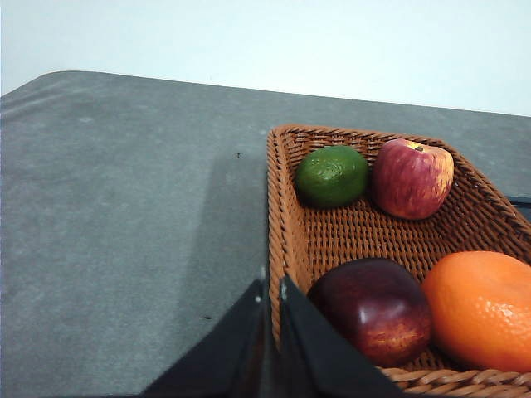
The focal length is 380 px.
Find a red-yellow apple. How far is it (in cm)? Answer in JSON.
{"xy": [411, 177], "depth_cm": 32.8}
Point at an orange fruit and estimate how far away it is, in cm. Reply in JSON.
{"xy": [478, 290], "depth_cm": 21.0}
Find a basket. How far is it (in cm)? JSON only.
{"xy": [310, 240], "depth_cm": 32.3}
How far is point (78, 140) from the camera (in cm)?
45.9
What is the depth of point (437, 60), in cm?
69.5
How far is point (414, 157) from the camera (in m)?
0.33
